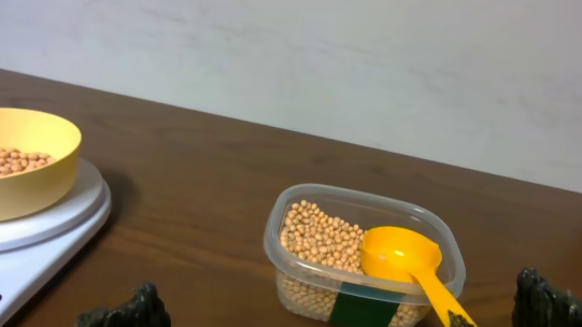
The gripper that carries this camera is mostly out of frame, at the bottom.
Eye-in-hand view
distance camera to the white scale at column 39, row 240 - 0.263 metres
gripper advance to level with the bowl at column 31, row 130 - 0.227 metres
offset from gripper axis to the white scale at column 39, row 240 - left by 0.223 metres, down by 0.072 metres
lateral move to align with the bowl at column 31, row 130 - left by 0.267 metres
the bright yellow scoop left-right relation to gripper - right
